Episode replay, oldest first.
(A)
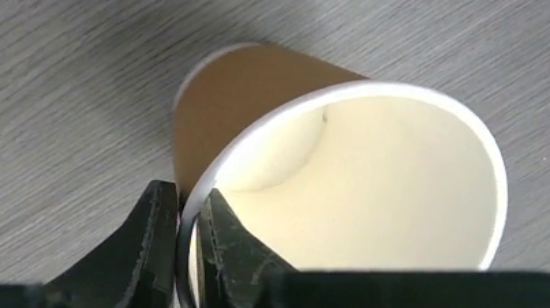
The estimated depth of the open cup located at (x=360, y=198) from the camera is 19 centimeters.
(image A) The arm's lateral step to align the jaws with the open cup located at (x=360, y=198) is 6 centimeters to the right.
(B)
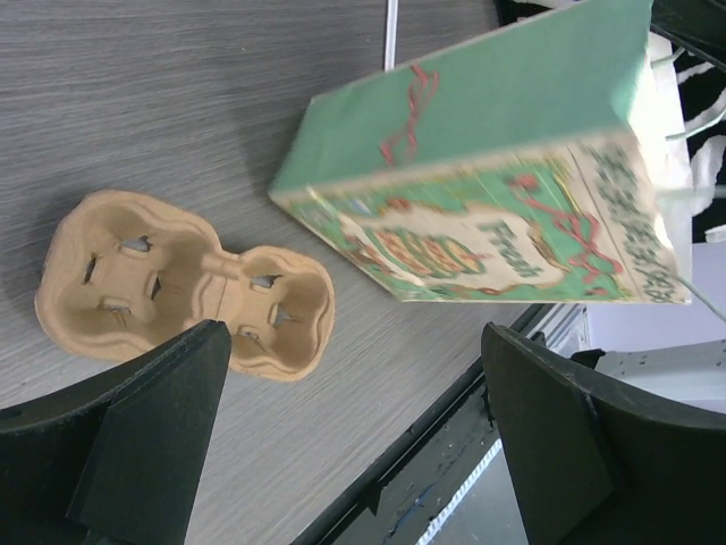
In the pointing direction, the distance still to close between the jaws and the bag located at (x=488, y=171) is 13 centimeters.
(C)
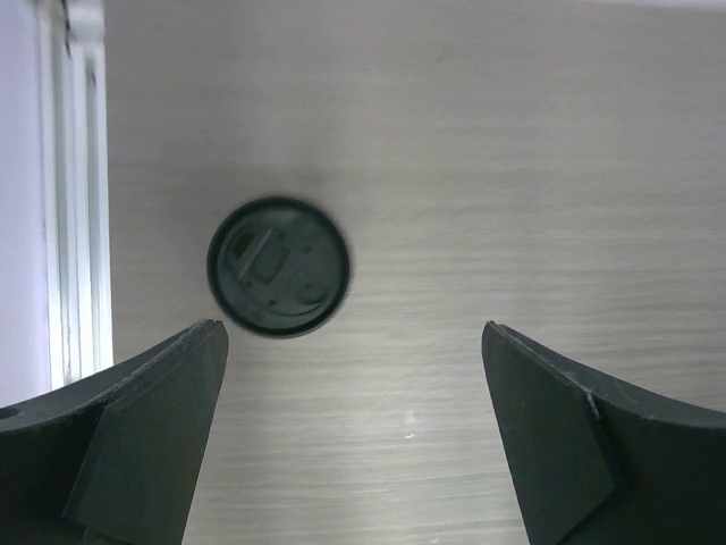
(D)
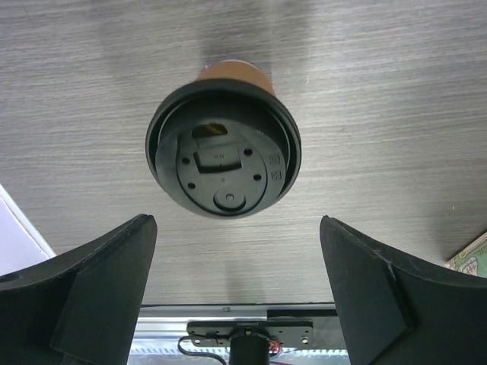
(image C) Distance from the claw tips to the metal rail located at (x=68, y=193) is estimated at 32 centimeters.
